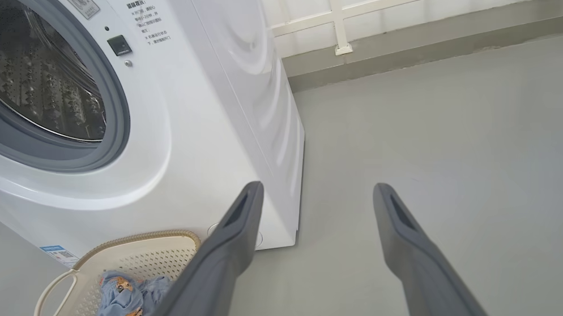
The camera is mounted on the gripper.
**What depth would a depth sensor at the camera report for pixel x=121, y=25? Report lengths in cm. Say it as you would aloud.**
thirty-three centimetres

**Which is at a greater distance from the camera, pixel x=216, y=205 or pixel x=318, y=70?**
pixel x=318, y=70

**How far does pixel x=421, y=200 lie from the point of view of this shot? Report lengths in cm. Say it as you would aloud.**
fifty-four centimetres

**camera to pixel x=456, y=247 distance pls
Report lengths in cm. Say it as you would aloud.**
forty-five centimetres

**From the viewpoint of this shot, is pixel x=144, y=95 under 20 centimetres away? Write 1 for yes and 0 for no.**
0

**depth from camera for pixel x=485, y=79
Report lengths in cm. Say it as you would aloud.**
seventy-six centimetres

